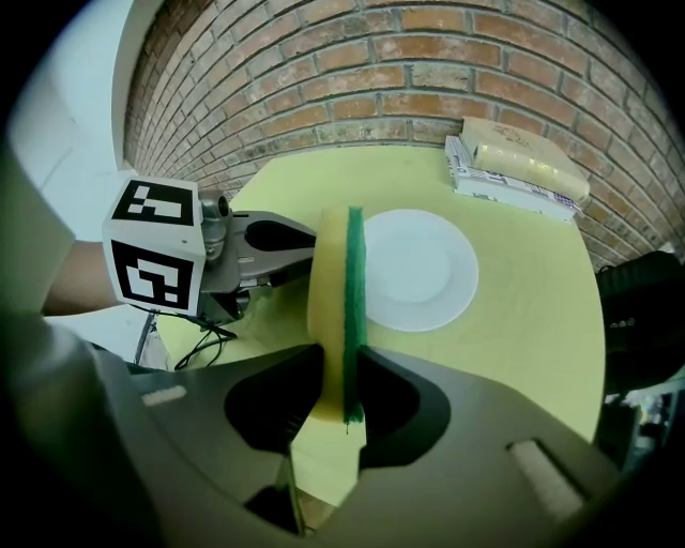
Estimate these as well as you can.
How far is the sponge at (336, 284) from me, looking through this camera? Use a full sentence.
Answer: Along the camera's viewing axis, the sponge at (336, 284) is 11.2 cm out.
Now find how far the surface at (349, 157) is from the sponge at (336, 284). Use a full sentence.
Answer: Going straight from the sponge at (336, 284) to the surface at (349, 157) covers 34.8 cm.
depth check: the surface at (349, 157) beyond the surface at (414, 299)? True or false?
Answer: True
The surface at (393, 153) nearer to the lens than the surface at (265, 187)? True or false?
Answer: True
Camera-wise, the surface at (343, 122) or the surface at (248, 196), which is closer? Use a full sentence.
Answer: Looking at the surface at (343, 122) and the surface at (248, 196), the camera sits closer to the surface at (343, 122).
